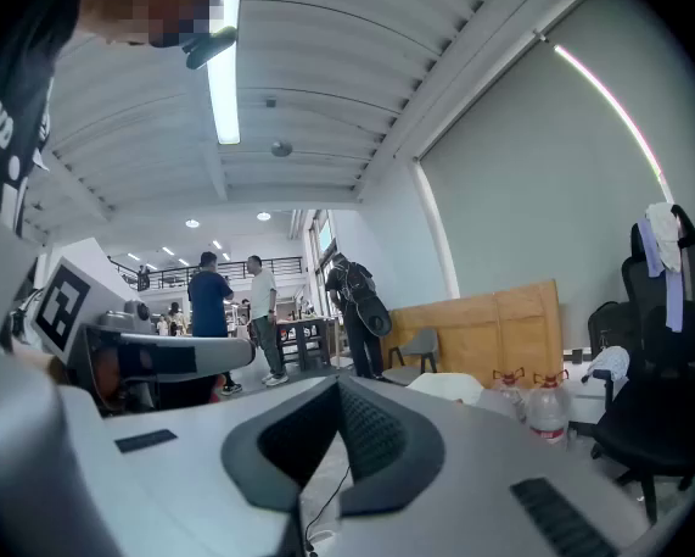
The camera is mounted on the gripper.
Find out if the spot at pixel <453, 339> is farther than 0.8 m from the camera
Yes.
I'm checking: the spot at pixel <450, 300> further than 3.3 m from the camera?
No.
nearer the camera? the spot at pixel <353, 213> or the spot at pixel <370, 212>
That would be the spot at pixel <370, 212>.
From where this photo was taken, how far away is the spot at pixel <390, 152> (meters)?
1.91 m.
